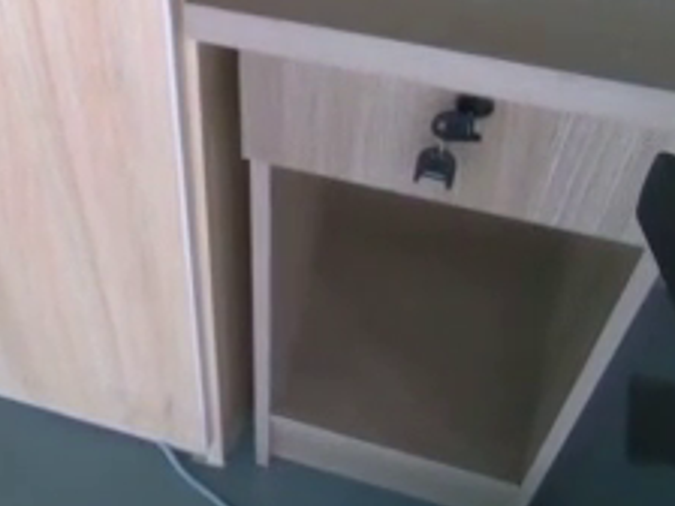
camera depth of the point at (149, 284) (cm) = 76
range to the point at (447, 70) (cm) = 54
farther from camera (the point at (363, 287) vs the point at (10, 149)) = point at (363, 287)
lens-to-point at (342, 483) distance (cm) = 106
straight-line distance the point at (149, 284) to the point at (342, 483) (cm) = 40
the point at (116, 426) distance from lens (cm) = 96
the point at (94, 471) camera depth (cm) = 104
